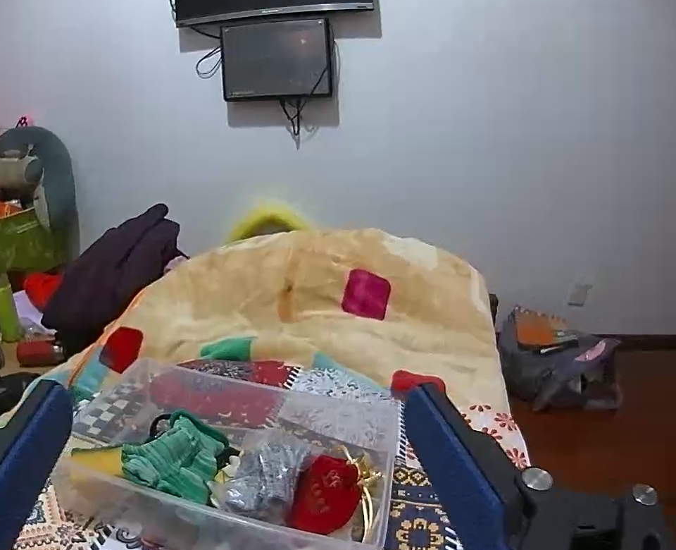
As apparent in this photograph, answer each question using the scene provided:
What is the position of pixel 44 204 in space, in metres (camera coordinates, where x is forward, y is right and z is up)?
(1.510, -1.218, 0.303)

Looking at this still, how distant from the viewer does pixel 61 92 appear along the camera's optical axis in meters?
1.533

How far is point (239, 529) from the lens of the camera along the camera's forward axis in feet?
0.801

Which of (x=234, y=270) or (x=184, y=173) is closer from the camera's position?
(x=234, y=270)

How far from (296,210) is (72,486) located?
1457mm

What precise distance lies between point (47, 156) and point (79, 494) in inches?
69.36

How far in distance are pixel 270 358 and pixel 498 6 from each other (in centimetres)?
148.1

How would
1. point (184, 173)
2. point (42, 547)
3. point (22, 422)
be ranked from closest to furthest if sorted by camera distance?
point (22, 422) < point (42, 547) < point (184, 173)

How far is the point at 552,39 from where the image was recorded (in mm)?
1333

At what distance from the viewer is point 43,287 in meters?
1.064

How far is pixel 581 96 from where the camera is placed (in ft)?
4.573

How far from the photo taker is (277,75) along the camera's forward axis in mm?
1407

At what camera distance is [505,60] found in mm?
1386

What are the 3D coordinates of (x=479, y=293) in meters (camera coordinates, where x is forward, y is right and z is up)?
(0.883, 0.301, -0.038)

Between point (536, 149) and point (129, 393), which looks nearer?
point (129, 393)

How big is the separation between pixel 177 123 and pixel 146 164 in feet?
0.735

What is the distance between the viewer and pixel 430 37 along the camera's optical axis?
1385 millimetres

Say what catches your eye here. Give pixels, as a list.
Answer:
- clear rectangular plastic bin [178,517]
